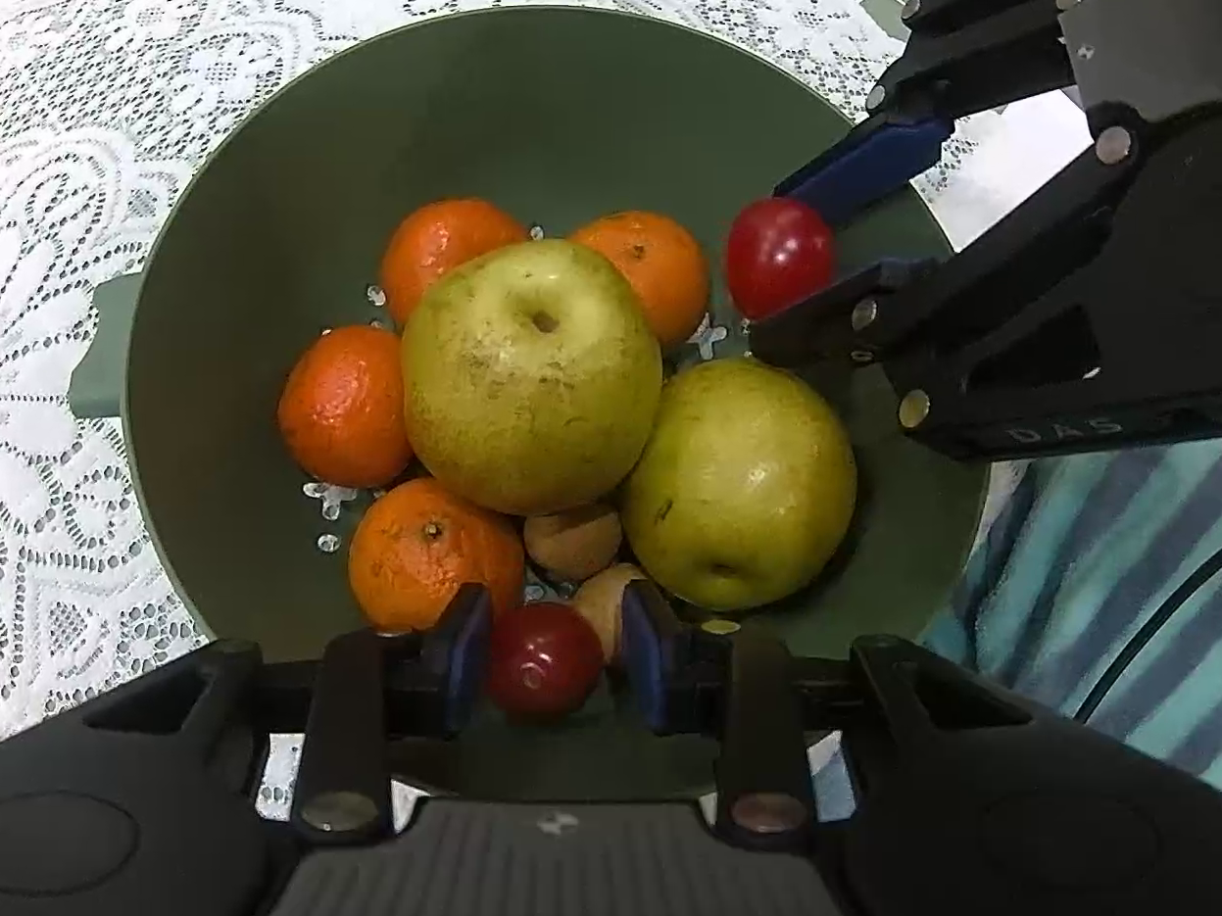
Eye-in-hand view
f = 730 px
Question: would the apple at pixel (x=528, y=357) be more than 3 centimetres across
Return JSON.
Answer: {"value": true}

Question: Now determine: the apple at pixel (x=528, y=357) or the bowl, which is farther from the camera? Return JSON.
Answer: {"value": "bowl"}

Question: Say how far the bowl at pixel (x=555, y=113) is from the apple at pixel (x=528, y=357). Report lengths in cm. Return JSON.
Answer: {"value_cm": 10.2}

